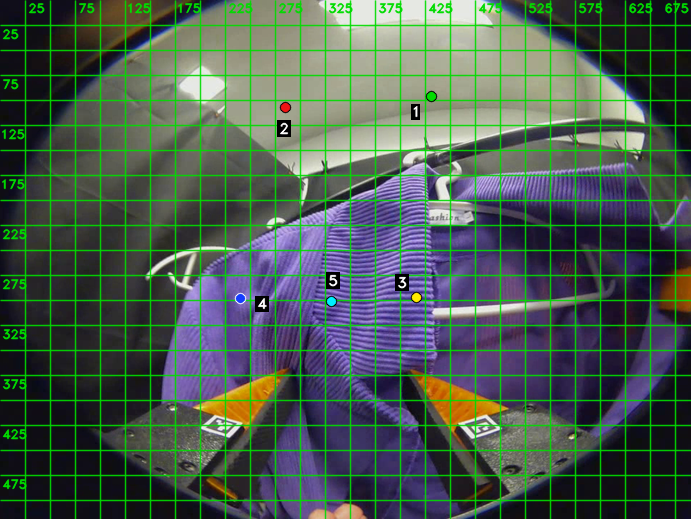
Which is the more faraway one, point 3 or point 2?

Point 2.

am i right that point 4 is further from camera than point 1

No.

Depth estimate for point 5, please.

13.3 cm.

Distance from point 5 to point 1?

191.8 cm.

